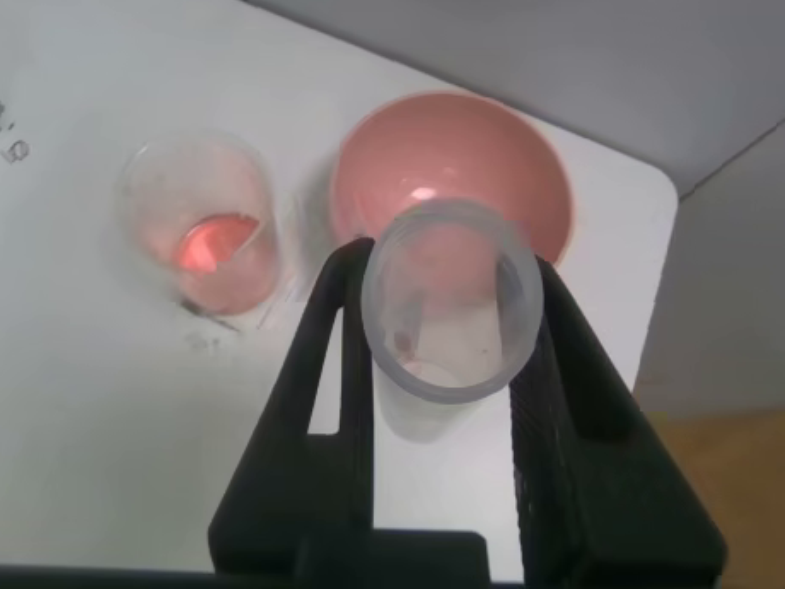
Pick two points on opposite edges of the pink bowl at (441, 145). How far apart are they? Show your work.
Physical size ≈ 14.4 cm
Opposite edges: (339, 161), (566, 183)
Apparent size = √((566 − 339)² + (183 − 161)²) = 228 px
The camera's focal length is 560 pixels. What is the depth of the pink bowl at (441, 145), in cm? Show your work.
Depth = focal length × physical size / apparent size = 560 × 14.4 / 228 = 35.4 cm
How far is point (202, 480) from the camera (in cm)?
33.9
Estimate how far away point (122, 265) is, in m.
0.375
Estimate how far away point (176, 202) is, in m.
0.342
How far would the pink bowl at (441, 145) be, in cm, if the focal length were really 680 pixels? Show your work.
Depth = focal length × physical size / apparent size = 680 × 14.4 / 228 = 42.9 cm
